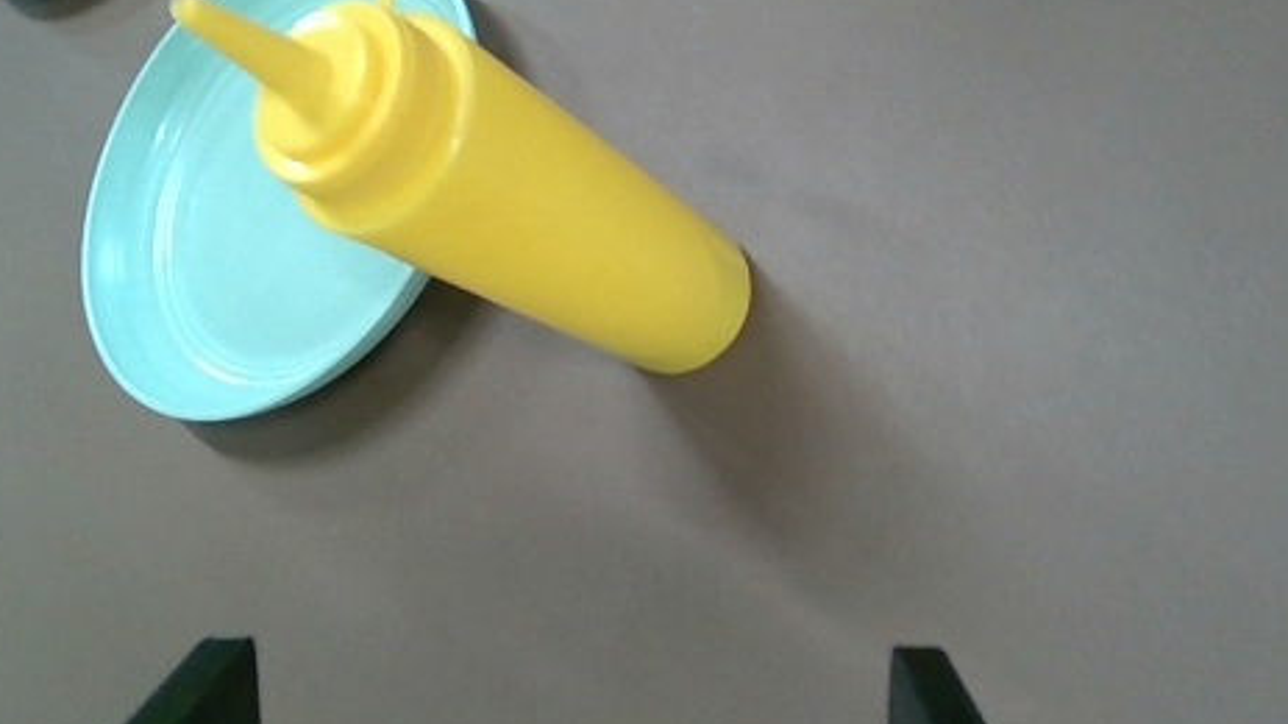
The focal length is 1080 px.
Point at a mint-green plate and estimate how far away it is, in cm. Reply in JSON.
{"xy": [223, 302], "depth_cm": 41.1}
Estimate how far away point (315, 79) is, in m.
0.194
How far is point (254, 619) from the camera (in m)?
0.366
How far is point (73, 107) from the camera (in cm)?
51.9
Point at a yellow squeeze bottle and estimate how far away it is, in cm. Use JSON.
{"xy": [404, 135], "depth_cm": 19.3}
